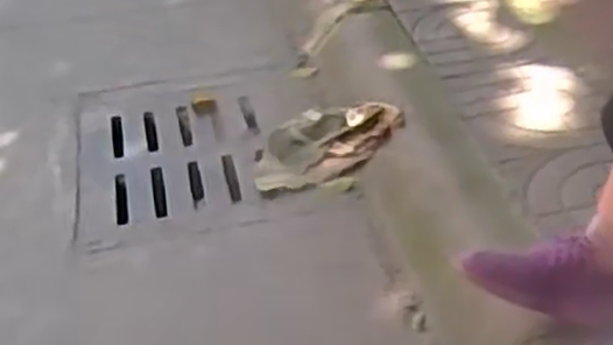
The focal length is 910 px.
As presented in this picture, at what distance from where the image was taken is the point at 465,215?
1.323 metres

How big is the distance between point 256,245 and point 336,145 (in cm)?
25.4

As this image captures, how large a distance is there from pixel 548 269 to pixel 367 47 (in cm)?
86.3

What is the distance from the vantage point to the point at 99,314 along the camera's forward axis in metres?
1.353

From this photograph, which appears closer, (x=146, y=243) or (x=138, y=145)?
(x=146, y=243)

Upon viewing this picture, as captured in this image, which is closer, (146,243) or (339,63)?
(146,243)

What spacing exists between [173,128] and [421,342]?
72.9 centimetres

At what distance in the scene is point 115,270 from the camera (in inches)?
56.00

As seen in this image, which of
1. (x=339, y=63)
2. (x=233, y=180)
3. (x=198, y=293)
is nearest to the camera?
(x=198, y=293)

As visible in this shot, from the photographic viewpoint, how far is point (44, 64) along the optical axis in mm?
2070

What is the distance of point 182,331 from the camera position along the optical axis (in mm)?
1317

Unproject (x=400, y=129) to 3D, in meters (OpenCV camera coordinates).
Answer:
(0.160, -0.072, 1.546)

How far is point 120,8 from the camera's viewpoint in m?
2.263

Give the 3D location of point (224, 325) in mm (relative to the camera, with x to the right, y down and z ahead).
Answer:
(-119, 222, 1324)

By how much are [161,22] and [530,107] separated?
992 millimetres

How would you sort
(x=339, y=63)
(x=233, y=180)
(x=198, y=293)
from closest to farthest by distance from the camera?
1. (x=198, y=293)
2. (x=233, y=180)
3. (x=339, y=63)

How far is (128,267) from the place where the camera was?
4.680ft

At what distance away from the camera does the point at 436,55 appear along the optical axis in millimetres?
1686

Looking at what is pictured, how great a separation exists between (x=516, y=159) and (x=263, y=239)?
0.420 m

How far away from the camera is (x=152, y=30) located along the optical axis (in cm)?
215.9

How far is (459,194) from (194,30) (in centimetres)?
96.2

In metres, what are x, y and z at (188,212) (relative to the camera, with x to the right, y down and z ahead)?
(-0.196, 0.068, 1.538)
